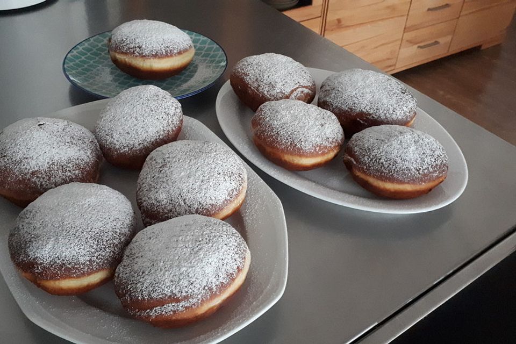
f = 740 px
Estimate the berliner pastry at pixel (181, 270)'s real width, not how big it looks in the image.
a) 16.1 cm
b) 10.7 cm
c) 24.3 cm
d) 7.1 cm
b
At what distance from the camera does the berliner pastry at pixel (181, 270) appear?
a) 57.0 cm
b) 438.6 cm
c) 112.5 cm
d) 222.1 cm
a
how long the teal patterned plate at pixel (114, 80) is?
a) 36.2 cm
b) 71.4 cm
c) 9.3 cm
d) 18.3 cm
d
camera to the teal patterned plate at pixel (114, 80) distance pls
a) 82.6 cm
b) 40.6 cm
a
